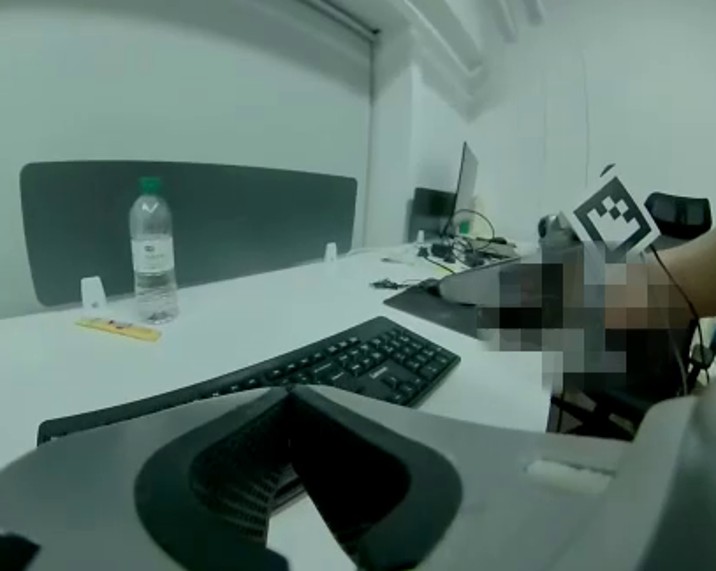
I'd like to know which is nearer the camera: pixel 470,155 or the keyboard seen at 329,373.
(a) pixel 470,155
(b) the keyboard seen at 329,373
(b) the keyboard seen at 329,373
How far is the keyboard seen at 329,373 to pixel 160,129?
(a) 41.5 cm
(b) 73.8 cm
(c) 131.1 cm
(b) 73.8 cm
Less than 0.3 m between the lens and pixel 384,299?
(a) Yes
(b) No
(b) No
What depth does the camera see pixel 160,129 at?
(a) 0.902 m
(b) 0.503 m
(b) 0.503 m
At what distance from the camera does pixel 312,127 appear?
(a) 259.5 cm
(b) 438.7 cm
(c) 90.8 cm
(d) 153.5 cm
(c) 90.8 cm
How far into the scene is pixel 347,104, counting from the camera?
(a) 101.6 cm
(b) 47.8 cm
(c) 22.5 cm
(a) 101.6 cm
